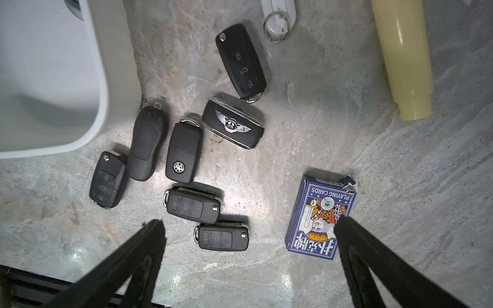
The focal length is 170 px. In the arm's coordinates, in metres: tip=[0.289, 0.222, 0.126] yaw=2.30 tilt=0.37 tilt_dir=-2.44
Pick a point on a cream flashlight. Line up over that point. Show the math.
Cream flashlight: at (402, 58)
Where the gripper would land: (248, 187)
Offset right in the image ≈ 0.153 m
Offset up in the image ≈ 0.132 m
Image right, in the arm's axes = (cos(yaw), sin(yaw)) = (cos(2.30), sin(2.30)) = (-0.666, 0.746)
Image up, in the arm's axes = (-sin(yaw), cos(yaw)) = (-0.746, -0.666)
Move = offset right × image right + offset up × image up = 0.153 × (-0.666, 0.746) + 0.132 × (-0.746, -0.666) = (-0.200, 0.026) m
Target = tip + move = (0.289, 0.222) + (-0.200, 0.026) = (0.089, 0.248) m
Distance to move = √((-0.200)² + 0.026²) = 0.202 m
Lined up already (within 0.02 m)? 0.202 ≥ 0.02, so no
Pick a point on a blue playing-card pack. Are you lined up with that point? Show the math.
Blue playing-card pack: at (320, 215)
Where the gripper would land: (248, 187)
Offset right in the image ≈ 0.084 m
Offset up in the image ≈ -0.027 m
Image right, in the arm's axes = (cos(yaw), sin(yaw)) = (cos(2.30), sin(2.30)) = (-0.666, 0.746)
Image up, in the arm's axes = (-sin(yaw), cos(yaw)) = (-0.746, -0.666)
Move = offset right × image right + offset up × image up = 0.084 × (-0.666, 0.746) + (-0.027) × (-0.746, -0.666) = (-0.036, 0.081) m
Target = tip + move = (0.289, 0.222) + (-0.036, 0.081) = (0.253, 0.303) m
Distance to move = √((-0.036)² + 0.081²) = 0.089 m
Lined up (within 0.02 m)? 0.089 ≥ 0.02, so no
